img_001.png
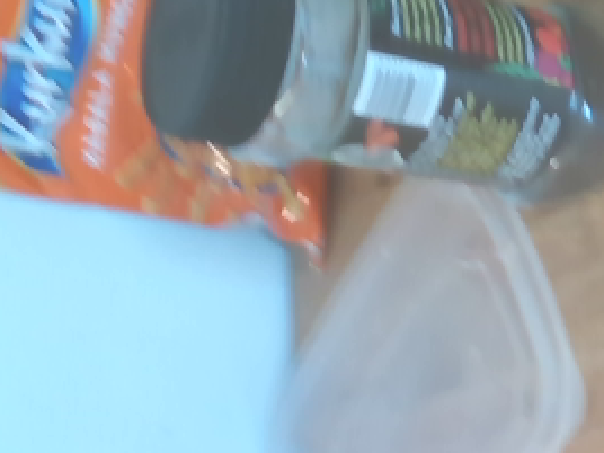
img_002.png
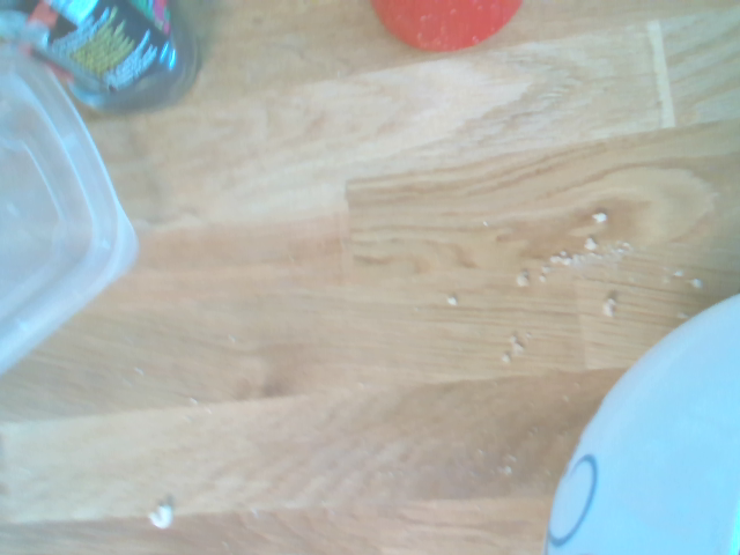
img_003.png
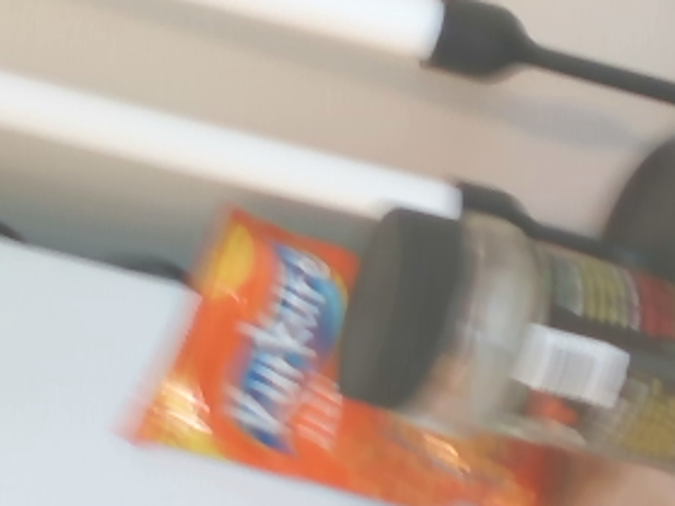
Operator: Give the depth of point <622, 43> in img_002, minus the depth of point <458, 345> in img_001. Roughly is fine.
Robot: -205 mm.
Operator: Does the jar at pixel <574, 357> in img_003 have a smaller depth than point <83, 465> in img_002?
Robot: No.
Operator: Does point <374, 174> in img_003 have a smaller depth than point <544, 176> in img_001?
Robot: No.
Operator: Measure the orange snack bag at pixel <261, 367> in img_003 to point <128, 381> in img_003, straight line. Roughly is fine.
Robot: 66 mm.
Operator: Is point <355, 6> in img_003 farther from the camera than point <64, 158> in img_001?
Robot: No.
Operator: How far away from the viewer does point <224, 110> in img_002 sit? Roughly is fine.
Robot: 348 mm.
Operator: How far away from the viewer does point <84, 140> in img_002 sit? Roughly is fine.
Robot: 348 mm.
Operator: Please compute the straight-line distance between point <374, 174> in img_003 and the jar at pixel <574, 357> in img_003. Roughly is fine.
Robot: 180 mm.
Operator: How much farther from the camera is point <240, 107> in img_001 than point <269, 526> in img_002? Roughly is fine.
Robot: 65 mm.
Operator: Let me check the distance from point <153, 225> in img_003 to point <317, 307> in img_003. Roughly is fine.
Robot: 120 mm.
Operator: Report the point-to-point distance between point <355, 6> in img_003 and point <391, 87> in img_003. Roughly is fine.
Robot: 130 mm.
